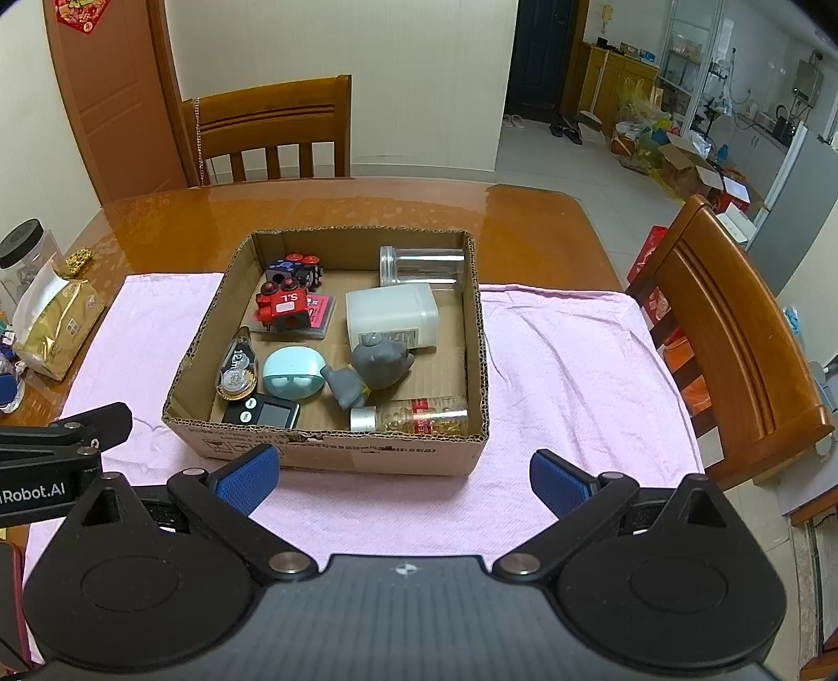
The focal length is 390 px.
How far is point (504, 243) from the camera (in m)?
0.514
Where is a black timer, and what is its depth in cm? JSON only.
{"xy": [260, 410], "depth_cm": 32.7}
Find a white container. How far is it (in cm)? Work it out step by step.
Pixel: (403, 313)
Edges: (347, 322), (438, 313)
Size in the image = sqrt((438 - 347)**2 + (322 - 313)**2) = 91 px
Physical size ~ 8.1 cm
Depth = focal length * physical size / size in the image = 390 * 8.1 / 91 = 34.7 cm
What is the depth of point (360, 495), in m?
0.310
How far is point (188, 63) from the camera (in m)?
1.378
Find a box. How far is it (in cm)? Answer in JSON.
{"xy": [321, 440], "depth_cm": 26.3}
